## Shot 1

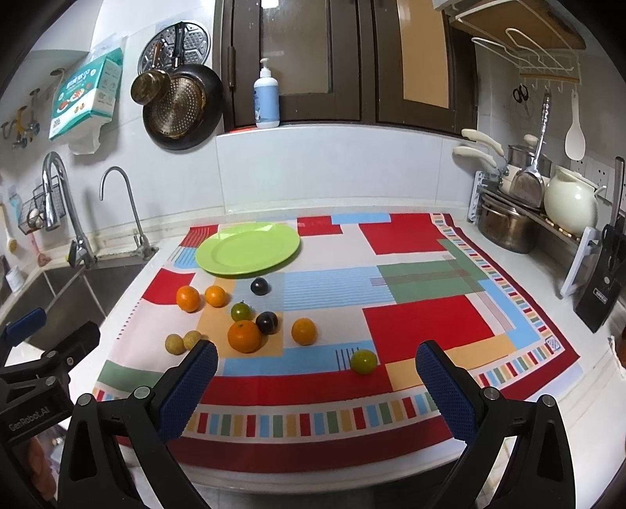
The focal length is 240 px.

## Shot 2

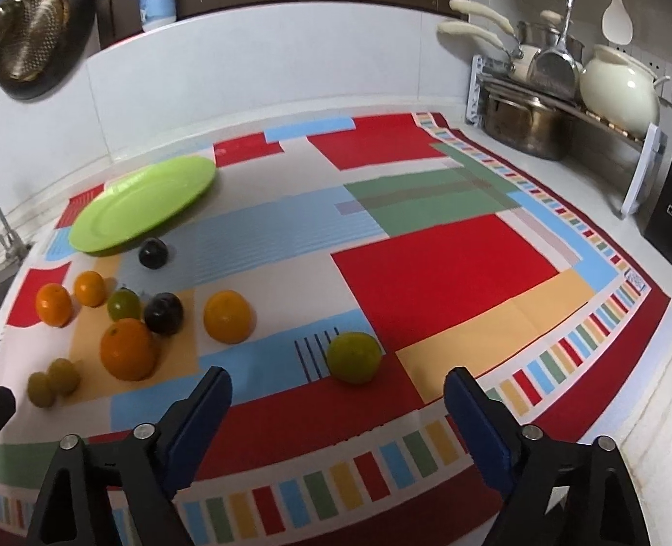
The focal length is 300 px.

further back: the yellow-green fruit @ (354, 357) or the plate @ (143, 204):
the plate
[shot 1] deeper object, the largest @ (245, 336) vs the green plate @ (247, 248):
the green plate
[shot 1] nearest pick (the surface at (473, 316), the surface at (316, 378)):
the surface at (316, 378)
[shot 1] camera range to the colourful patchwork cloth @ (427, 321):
30.7 cm
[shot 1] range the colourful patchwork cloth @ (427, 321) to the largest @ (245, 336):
24.1 cm
